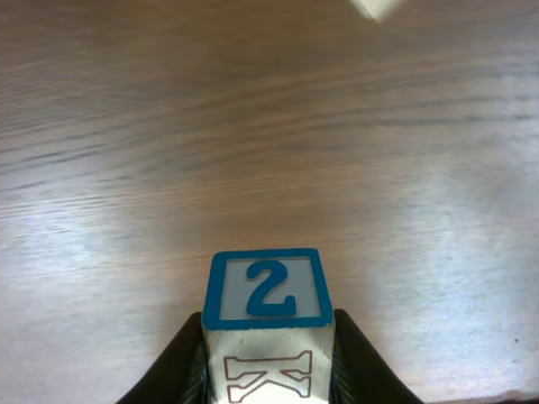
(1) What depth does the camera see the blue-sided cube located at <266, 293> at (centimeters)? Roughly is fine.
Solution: I'd estimate 9 cm.
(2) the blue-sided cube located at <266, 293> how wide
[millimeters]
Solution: 29 mm, roughly.
